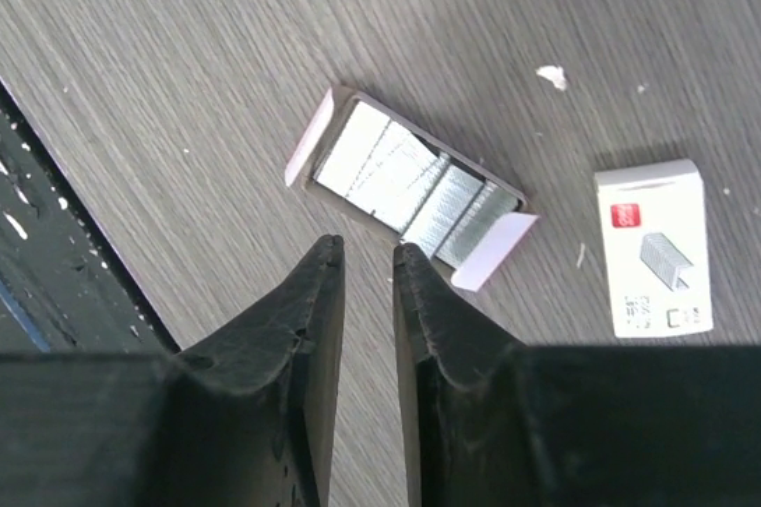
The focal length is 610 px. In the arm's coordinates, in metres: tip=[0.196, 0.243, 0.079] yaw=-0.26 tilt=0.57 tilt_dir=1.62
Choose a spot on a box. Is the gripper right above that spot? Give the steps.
Box: pixel (649, 194)
Where the gripper would land: (401, 178)
Gap right in the picture ≈ 0.077 m
Gap up in the picture ≈ 0.001 m
Picture right, in the arm's axes = (cos(yaw), sin(yaw)) = (cos(-0.26), sin(-0.26)) = (0.966, -0.257)
Picture up, in the arm's axes = (-sin(yaw), cos(yaw)) = (0.257, 0.966)
Move = gap right × picture right + gap up × picture up = 0.077 × (0.966, -0.257) + 0.001 × (0.257, 0.966) = (0.075, -0.019) m
Goal = tip + move = (0.196, 0.243) + (0.075, -0.019) = (0.271, 0.224) m
Distance to move = √(0.075² + (-0.019)²) = 0.077 m
Lined up (within 0.02 m)? 0.077 ≥ 0.02, so no
